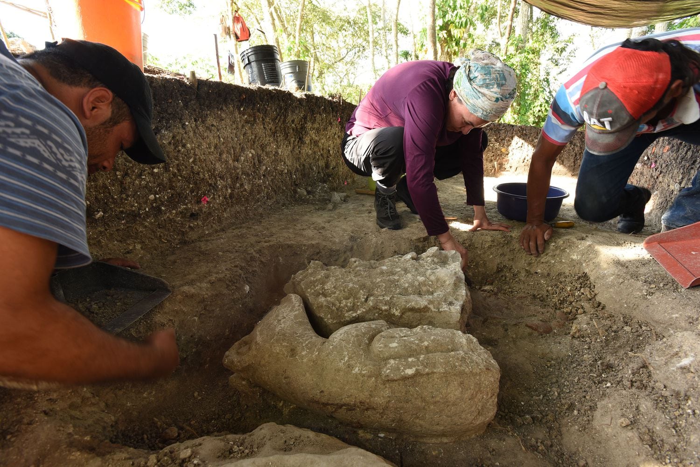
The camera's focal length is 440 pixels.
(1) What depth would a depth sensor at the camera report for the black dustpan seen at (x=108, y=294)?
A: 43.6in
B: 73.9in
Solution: A
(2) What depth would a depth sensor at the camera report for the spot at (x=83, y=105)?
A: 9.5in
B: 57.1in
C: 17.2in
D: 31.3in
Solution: D
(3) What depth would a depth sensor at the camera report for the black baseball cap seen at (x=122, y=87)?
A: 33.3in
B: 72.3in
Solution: A
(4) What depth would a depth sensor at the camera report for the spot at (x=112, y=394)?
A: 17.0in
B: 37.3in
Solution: B
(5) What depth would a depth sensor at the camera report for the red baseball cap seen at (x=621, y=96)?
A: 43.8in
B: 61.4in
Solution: A
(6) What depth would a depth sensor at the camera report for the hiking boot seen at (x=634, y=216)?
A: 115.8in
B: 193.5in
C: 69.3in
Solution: C
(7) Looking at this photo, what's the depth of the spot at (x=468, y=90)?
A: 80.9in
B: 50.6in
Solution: B
